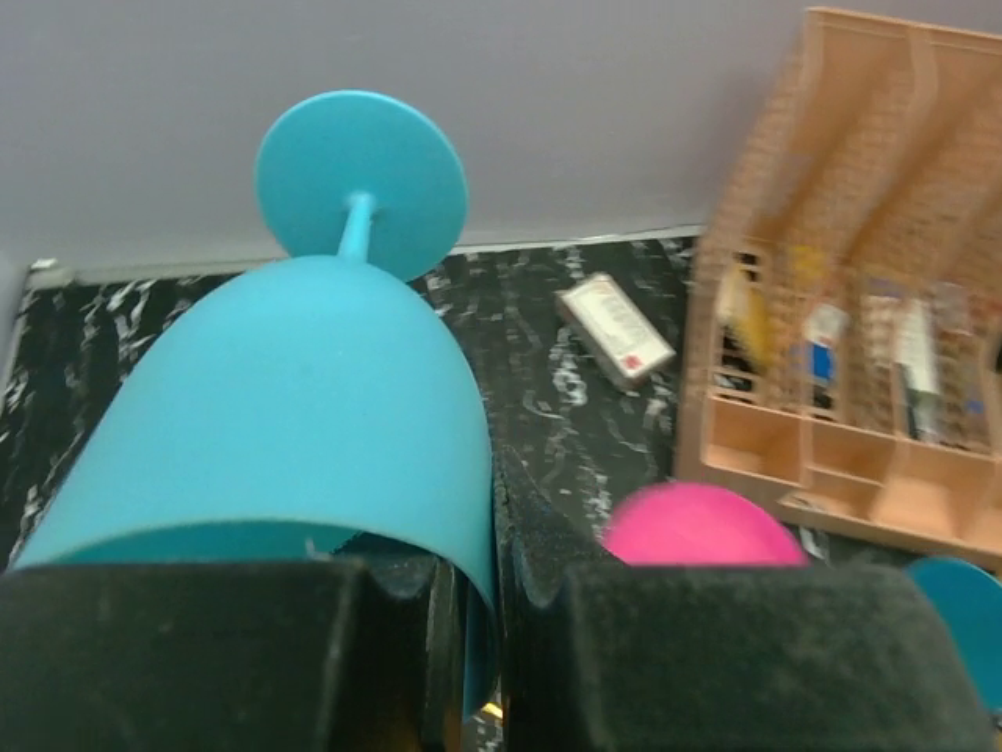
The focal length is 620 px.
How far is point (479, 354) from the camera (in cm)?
63.6
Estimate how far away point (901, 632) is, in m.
0.032
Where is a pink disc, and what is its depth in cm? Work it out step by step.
Pixel: (674, 524)
Edges: (609, 524), (780, 524)
Apparent size = 780 - 609 = 171 px
True size ≈ 6.3 cm
Depth = focal length × true size / apparent size = 620 × 6.3 / 171 = 22.8 cm
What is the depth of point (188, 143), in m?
0.569
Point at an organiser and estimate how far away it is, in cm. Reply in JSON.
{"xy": [861, 148], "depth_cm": 51.2}
